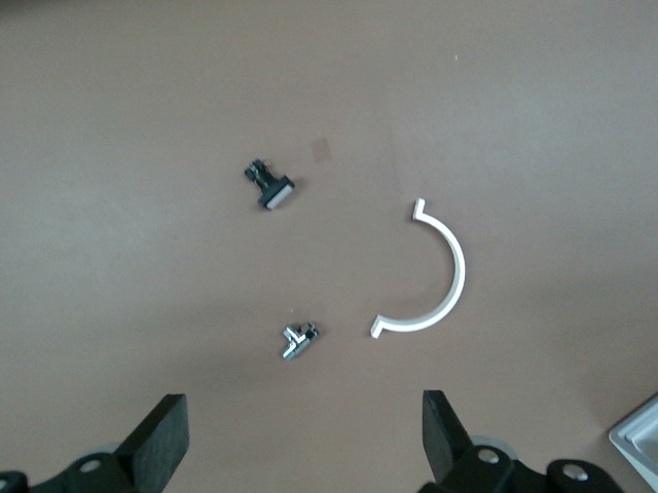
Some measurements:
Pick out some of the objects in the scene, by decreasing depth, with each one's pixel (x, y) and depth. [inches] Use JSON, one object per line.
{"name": "white curved plastic handle", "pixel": [381, 323], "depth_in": 21.0}
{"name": "black plastic part", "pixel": [257, 172], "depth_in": 20.6}

